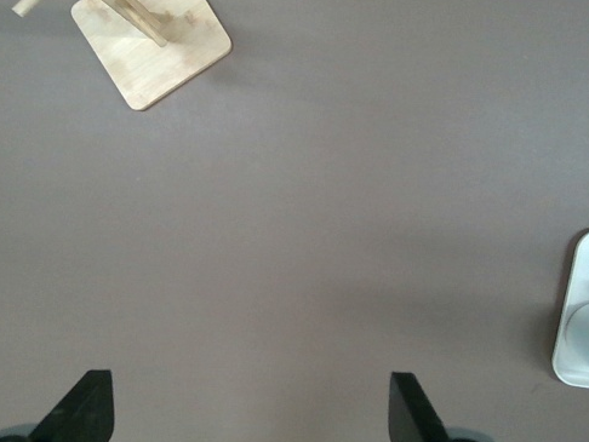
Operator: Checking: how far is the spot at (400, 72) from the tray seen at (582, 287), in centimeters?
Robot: 38 cm
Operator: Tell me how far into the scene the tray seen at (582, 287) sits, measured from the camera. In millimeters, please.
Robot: 644 mm
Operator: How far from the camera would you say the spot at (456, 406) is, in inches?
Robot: 26 in
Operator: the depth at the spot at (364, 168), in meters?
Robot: 0.63 m
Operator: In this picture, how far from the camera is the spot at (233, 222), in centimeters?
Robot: 65 cm
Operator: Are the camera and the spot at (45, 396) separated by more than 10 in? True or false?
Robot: true
